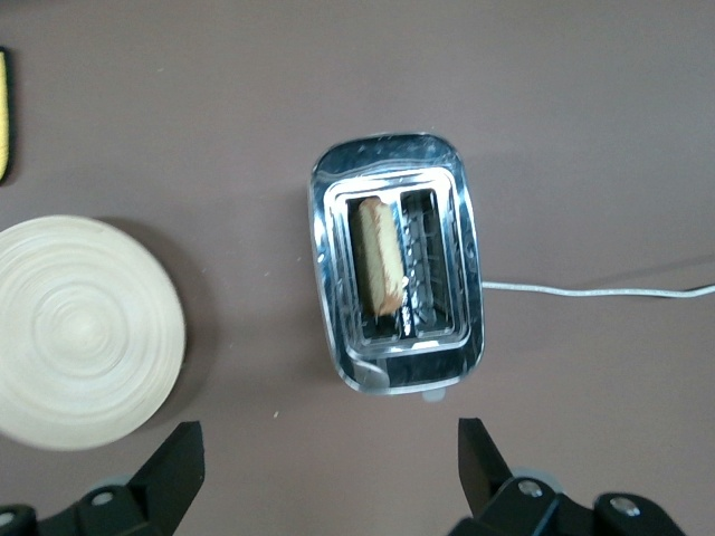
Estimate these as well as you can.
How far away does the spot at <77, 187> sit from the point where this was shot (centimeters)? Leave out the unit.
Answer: 58.2
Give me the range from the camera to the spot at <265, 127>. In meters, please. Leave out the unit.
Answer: 0.578
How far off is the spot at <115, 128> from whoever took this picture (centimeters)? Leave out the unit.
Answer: 57.6
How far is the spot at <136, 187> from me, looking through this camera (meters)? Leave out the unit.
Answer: 0.582
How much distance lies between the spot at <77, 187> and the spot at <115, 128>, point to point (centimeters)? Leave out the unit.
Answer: 9.5
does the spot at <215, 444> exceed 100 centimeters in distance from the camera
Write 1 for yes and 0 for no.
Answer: 0
